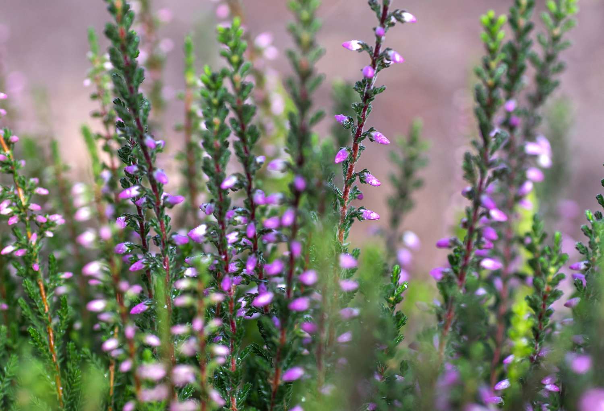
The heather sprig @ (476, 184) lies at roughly 14.0 cm from the camera.
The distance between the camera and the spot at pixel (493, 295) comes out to 17.4 cm.
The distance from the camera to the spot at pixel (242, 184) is 13.3 cm.
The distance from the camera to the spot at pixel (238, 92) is 12.8 cm.
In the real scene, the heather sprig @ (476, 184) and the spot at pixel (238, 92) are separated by 5.1 cm, point to point.
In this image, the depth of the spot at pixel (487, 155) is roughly 13.5 cm.
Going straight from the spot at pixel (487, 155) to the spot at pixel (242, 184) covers 4.8 cm.
